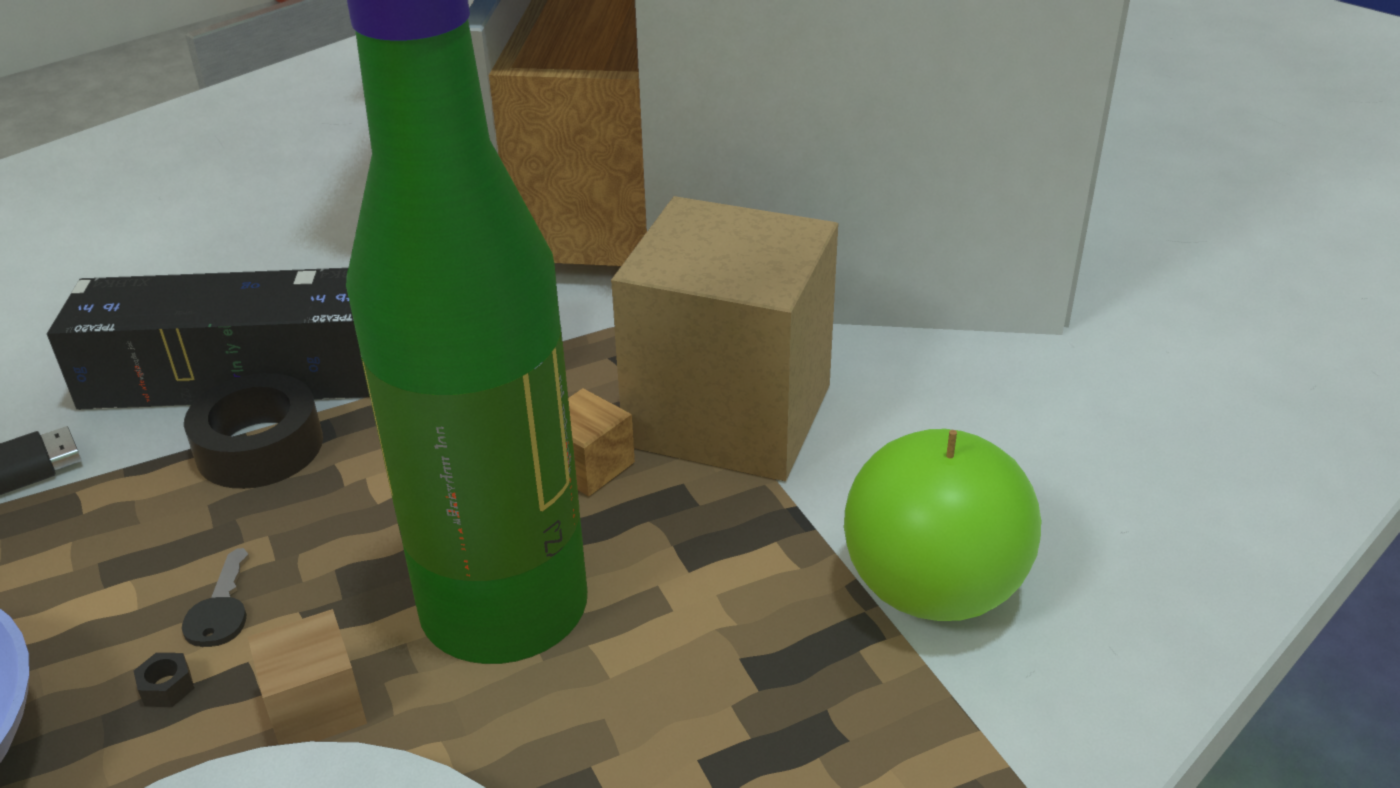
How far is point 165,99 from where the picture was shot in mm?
2998

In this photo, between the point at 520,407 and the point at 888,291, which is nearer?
the point at 520,407

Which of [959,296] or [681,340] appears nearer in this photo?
[681,340]

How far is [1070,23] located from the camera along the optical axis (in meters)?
0.50

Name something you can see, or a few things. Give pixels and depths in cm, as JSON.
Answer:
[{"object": "key", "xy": [218, 608], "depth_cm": 46.1}, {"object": "block", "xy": [599, 440], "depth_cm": 49.7}]

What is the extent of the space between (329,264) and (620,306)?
0.731 ft

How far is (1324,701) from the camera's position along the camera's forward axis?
5.212 feet

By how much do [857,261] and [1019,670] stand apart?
20.9 centimetres

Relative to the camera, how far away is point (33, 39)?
3.12 m

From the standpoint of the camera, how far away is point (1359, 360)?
569 mm

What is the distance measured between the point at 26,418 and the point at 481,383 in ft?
0.94

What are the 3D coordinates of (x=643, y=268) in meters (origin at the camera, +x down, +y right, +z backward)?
(-0.047, -0.021, -0.486)

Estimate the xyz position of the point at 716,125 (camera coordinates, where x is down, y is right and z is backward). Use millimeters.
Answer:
(-111, 7, -544)

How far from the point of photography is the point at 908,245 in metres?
0.57

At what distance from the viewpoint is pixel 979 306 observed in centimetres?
58.3

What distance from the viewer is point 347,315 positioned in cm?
53.7

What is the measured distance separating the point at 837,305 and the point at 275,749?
31.0 centimetres

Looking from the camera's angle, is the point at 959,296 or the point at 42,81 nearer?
the point at 959,296
